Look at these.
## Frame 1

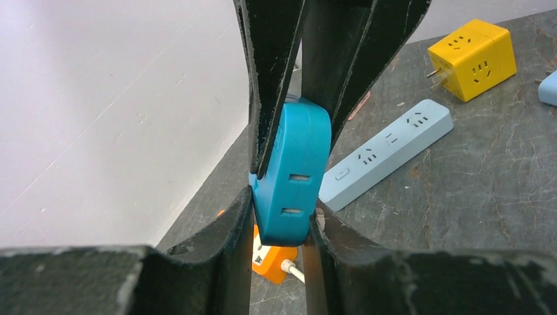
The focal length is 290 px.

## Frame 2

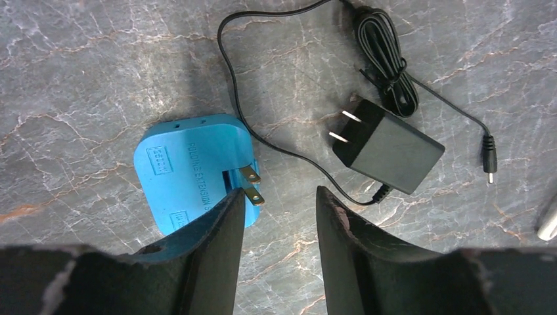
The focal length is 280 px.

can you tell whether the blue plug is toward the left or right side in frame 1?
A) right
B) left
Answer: A
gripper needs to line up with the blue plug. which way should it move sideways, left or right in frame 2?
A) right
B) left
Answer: B
